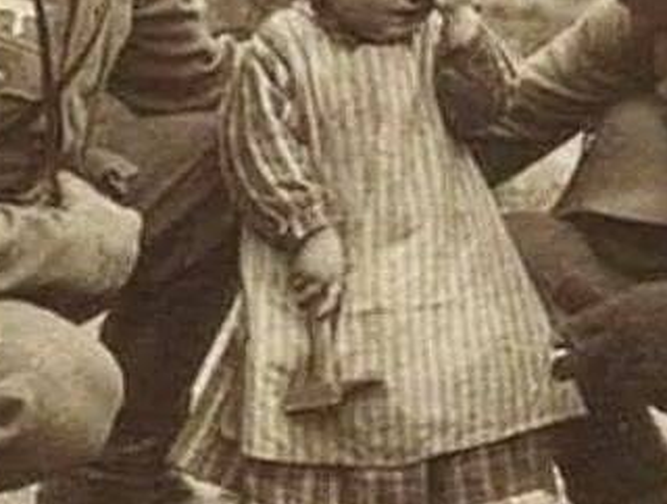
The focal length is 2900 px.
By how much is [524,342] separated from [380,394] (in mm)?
243

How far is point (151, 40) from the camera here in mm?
4333

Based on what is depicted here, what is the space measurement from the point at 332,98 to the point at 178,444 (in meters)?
0.53

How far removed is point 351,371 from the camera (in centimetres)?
395

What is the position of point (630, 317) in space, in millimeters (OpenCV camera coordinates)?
(411, 91, 4033)

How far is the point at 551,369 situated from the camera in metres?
4.07

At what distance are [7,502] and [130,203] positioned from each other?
0.63 metres

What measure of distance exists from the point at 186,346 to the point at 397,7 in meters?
0.70

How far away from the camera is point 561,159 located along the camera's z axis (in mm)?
6678

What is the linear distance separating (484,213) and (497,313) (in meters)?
0.15

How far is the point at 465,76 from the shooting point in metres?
4.05

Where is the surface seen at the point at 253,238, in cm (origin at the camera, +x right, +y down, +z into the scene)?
(-11, -2, 407)

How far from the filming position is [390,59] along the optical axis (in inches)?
160

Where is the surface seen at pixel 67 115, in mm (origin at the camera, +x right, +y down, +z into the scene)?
(-371, -191, 4040)

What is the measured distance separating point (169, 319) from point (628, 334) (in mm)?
746

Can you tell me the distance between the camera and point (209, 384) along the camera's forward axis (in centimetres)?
406

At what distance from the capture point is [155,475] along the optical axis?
4.46m

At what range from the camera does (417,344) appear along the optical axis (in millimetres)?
3977
